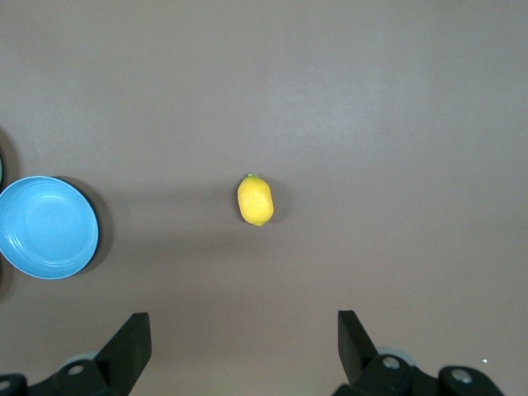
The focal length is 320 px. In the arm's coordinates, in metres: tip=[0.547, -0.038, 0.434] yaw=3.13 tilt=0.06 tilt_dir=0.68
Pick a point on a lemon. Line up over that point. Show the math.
Lemon: at (256, 202)
Going straight down, the gripper lands at: (267, 200)
Gap right in the image ≈ -0.019 m
Gap up in the image ≈ -0.003 m
Image right, in the arm's axes = (cos(yaw), sin(yaw)) = (cos(3.13), sin(3.13)) = (-1.000, 0.012)
Image up, in the arm's axes = (-sin(yaw), cos(yaw)) = (-0.012, -1.000)
Move = gap right × image right + gap up × image up = -0.019 × (-1.000, 0.012) + (-0.003) × (-0.012, -1.000) = (0.019, 0.003) m
Goal = tip + move = (0.547, -0.038) + (0.019, 0.003) = (0.566, -0.035) m
Distance to move = √(0.019² + 0.003²) = 0.019 m
Lined up to begin with (within 0.02 m)? 0.019 < 0.02, so yes
